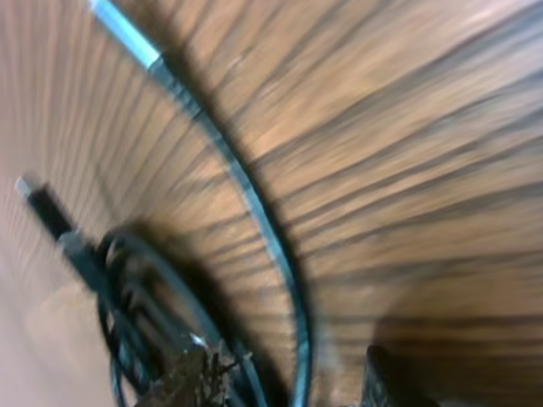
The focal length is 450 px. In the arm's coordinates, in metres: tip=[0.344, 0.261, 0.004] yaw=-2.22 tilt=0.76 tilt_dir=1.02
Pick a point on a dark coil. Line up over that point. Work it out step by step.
Dark coil: pixel (150, 319)
Where the gripper would land: (342, 327)
Error right in the picture ≈ -0.088 m
Error up in the picture ≈ -0.051 m
Picture right, in the arm's axes = (cos(yaw), sin(yaw)) = (cos(-2.22), sin(-2.22)) = (-0.605, -0.797)
Picture up, in the arm's axes = (-sin(yaw), cos(yaw)) = (0.797, -0.605)
Move = error right · picture right + error up · picture up = -0.088 · (-0.605, -0.797) + (-0.051) · (0.797, -0.605) = (0.013, 0.101) m
Target = tip + move = (0.344, 0.261) + (0.013, 0.101) = (0.357, 0.362) m
Length of the move = √(0.013² + 0.101²) = 0.102 m
Lined up before the move (within 0.02 m)? 0.102 ≥ 0.02, so no
